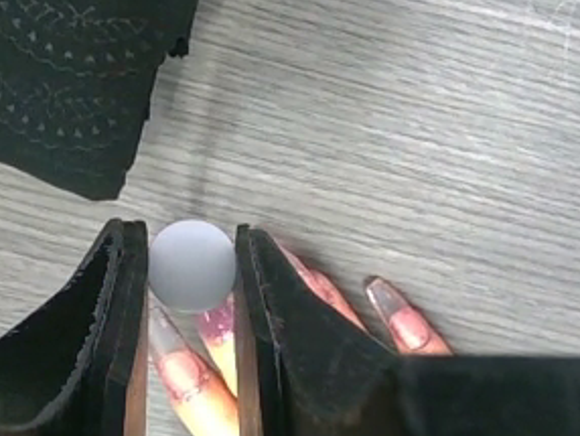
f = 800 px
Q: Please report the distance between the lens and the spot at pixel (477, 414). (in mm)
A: It's about 35 mm away.
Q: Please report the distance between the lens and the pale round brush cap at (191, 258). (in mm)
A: It's about 146 mm away.
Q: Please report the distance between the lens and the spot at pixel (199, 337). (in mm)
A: It's about 198 mm away.
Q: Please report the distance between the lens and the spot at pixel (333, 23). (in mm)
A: It's about 164 mm away.
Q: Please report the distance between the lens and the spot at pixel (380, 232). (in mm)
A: It's about 196 mm away.
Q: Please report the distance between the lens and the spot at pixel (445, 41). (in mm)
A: It's about 168 mm away.
